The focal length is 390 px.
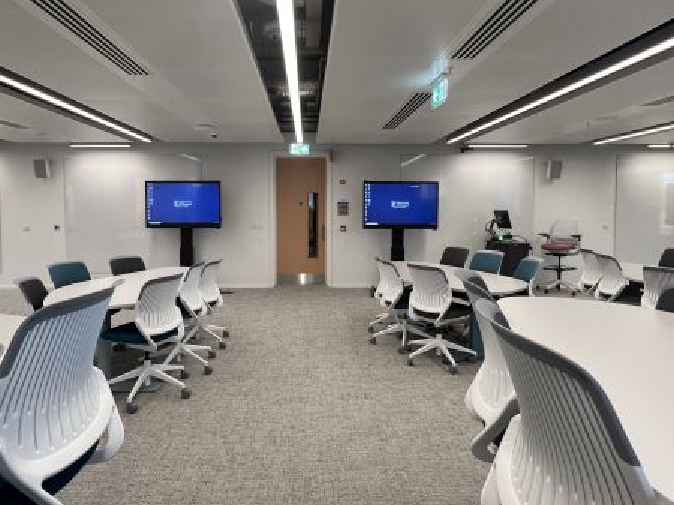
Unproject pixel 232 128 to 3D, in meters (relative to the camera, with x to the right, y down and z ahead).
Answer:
(-1.61, -1.91, 5.61)

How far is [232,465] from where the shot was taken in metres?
2.30

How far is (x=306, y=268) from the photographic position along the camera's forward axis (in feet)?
26.7

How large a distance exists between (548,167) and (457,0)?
632cm

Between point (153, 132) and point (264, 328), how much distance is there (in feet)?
12.2

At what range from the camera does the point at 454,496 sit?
2.13 meters

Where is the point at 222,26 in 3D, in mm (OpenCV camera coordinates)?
(-775, -1518, 2410)

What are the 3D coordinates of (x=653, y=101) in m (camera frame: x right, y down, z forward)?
(3.57, -1.75, 4.50)

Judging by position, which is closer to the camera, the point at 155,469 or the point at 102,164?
the point at 155,469

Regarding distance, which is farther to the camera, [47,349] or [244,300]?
[244,300]

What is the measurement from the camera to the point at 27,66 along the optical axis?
301 centimetres

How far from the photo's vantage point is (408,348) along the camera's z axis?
13.8ft

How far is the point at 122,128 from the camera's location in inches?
218

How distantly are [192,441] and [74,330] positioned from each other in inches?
63.2

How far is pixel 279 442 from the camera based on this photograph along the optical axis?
8.28 feet

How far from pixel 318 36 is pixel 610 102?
3.38 meters

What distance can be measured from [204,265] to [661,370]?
3515 millimetres

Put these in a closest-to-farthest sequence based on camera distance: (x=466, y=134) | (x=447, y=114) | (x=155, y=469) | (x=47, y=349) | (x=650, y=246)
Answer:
(x=47, y=349) → (x=155, y=469) → (x=447, y=114) → (x=466, y=134) → (x=650, y=246)

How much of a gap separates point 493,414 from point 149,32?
9.63 feet

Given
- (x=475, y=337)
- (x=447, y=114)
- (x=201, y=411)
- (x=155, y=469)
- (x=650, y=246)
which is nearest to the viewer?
(x=155, y=469)

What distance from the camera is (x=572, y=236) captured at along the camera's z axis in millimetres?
7571

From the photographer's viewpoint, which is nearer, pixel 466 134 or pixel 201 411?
pixel 201 411

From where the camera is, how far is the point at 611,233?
785 centimetres
